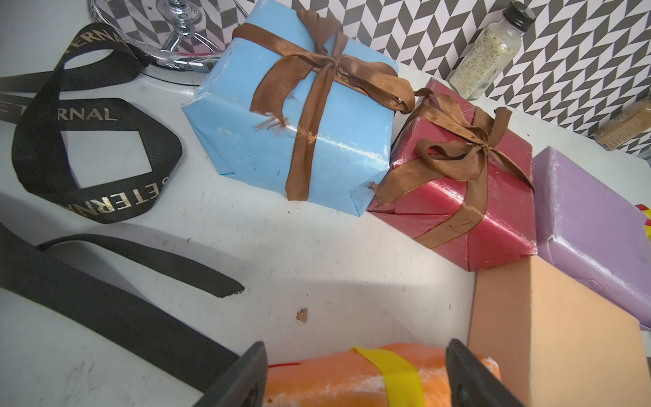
How far is the brown ribbon at (459, 160) displaced sideways from the gripper fingers?
(A) 9.8 centimeters to the left
(B) 9.8 centimeters to the right
(B) 9.8 centimeters to the right
Based on the wrist camera, what up or down move of the end effector aligns it with the brown ribbon at (459, 160)?
(A) 4.0 centimeters up
(B) 4.0 centimeters down
(A) 4.0 centimeters up
Along the approach direction, how far is the brown ribbon at (459, 160) past the fingertips?
(A) 12.1 centimeters
(B) 26.7 centimeters
(C) 58.6 centimeters
(A) 12.1 centimeters
